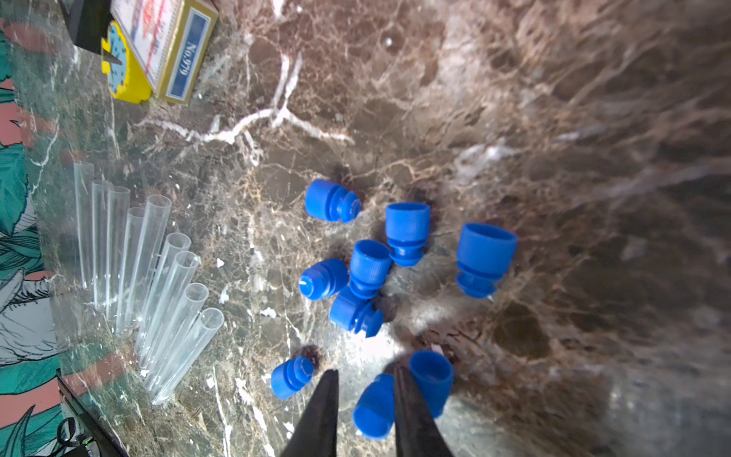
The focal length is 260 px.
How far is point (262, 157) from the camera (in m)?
0.142
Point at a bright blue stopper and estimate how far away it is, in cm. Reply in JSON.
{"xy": [331, 203], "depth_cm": 10.4}
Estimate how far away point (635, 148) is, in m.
0.067
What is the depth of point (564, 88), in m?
0.073
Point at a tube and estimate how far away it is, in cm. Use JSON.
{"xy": [82, 167], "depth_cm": 29.9}
